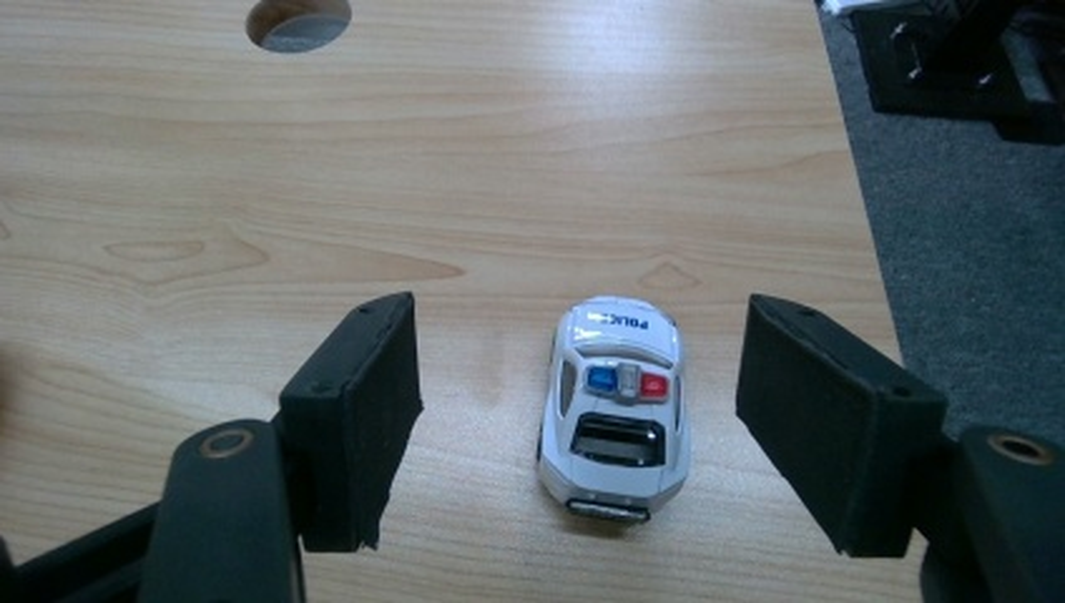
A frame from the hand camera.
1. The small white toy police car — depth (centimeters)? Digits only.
14.1
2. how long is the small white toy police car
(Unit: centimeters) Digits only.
6.5
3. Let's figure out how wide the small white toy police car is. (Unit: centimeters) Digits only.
3.8
